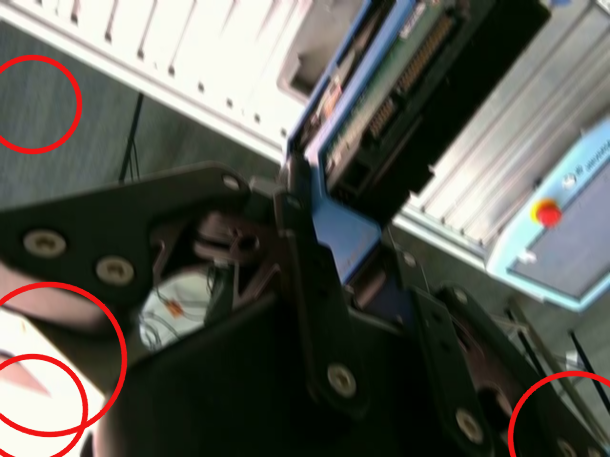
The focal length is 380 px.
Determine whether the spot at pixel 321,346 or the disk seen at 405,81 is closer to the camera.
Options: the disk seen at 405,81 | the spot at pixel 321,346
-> the spot at pixel 321,346
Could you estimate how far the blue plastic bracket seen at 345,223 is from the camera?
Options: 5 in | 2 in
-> 5 in
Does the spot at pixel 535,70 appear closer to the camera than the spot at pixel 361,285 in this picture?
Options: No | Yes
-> No
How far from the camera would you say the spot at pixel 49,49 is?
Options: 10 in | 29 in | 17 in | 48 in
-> 48 in
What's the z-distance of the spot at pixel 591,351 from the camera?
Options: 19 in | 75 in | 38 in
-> 75 in
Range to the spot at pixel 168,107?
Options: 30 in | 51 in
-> 51 in
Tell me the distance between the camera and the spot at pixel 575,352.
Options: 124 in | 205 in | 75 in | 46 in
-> 75 in
